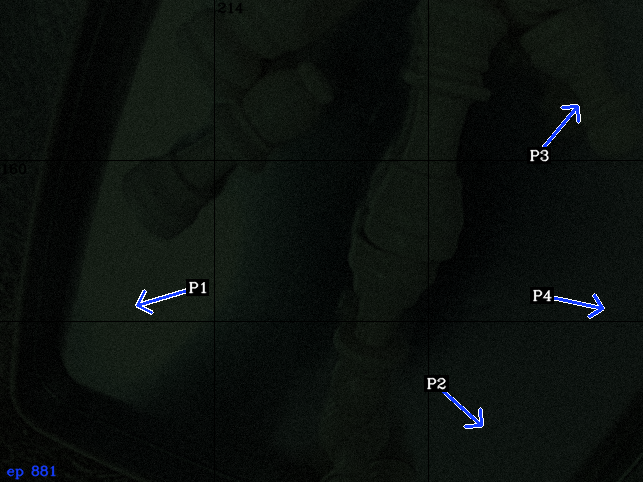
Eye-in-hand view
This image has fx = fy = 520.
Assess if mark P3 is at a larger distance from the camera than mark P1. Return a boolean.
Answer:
False
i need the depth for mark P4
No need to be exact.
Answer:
4 inches.
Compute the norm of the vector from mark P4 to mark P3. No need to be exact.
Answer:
2 inches.
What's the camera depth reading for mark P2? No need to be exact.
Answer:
5 inches.
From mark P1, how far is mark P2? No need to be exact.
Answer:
3 inches.
